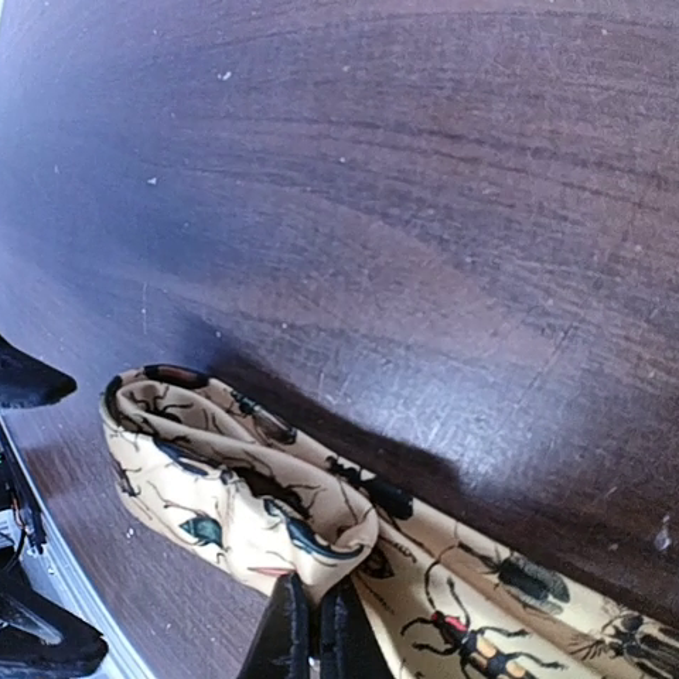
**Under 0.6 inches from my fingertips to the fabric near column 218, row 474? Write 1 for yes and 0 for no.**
0

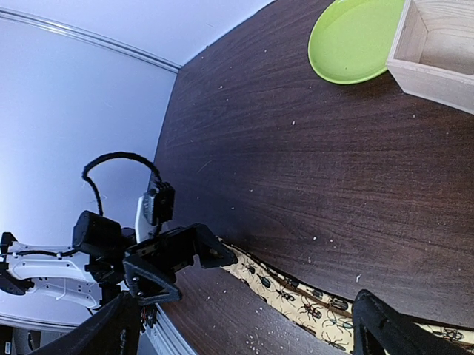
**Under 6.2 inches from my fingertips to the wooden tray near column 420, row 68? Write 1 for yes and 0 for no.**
0

